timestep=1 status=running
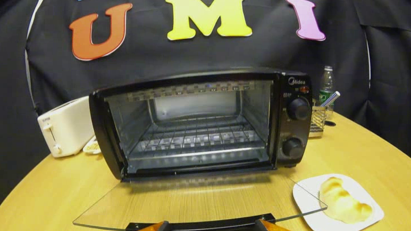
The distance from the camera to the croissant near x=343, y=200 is 16.4 centimeters.
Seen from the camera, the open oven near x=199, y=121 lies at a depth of 45.7 centimeters.
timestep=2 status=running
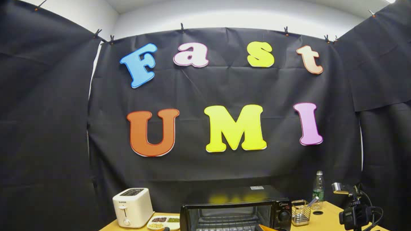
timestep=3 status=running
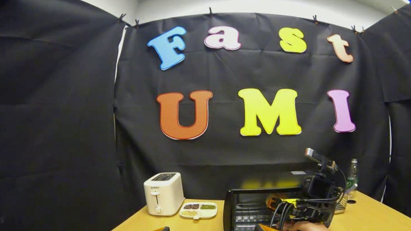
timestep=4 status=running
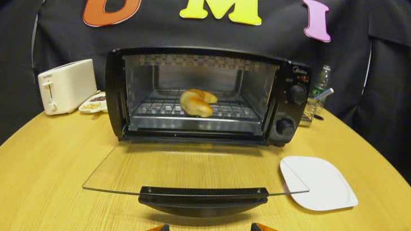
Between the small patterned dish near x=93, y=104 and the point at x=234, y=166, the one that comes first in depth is the point at x=234, y=166.
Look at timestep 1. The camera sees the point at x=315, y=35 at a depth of 65.9 centimeters.
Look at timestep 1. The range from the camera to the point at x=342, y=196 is 17.2 centimeters.
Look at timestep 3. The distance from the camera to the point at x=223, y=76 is 101.0 centimeters.
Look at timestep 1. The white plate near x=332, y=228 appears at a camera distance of 13.8 centimeters.
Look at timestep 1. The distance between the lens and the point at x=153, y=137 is 37.3 centimeters.
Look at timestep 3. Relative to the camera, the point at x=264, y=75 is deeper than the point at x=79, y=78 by 22.6 centimeters.
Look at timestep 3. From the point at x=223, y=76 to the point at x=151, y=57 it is 48.9 centimeters.
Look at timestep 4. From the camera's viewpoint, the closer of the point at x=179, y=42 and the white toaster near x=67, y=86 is the white toaster near x=67, y=86.
